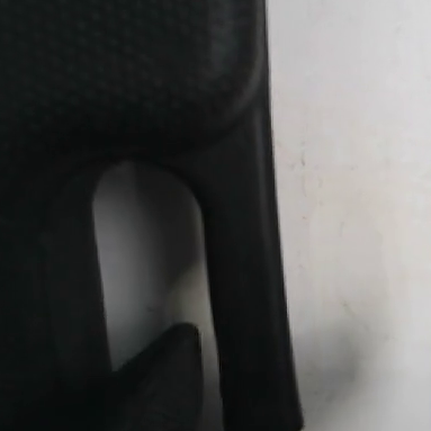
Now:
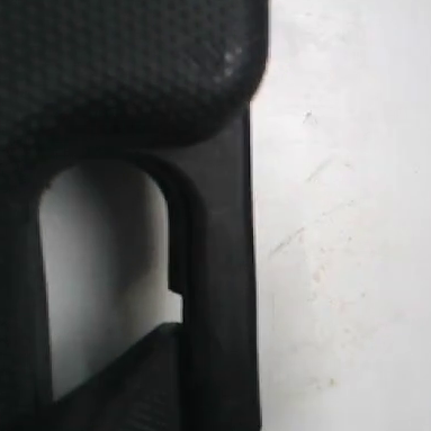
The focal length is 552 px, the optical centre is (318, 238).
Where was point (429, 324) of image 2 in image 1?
out of view
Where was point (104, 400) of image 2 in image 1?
on the gripper
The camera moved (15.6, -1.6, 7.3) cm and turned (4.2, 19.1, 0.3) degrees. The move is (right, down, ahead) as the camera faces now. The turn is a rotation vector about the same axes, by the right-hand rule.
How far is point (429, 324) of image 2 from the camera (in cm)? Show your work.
Match in image 1: out of view, so can't triangulate
Depth ≈ 17.5 cm
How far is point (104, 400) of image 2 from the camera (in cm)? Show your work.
Match in image 1: it moves with the camera, so can't triangulate
Depth ≈ 8.2 cm
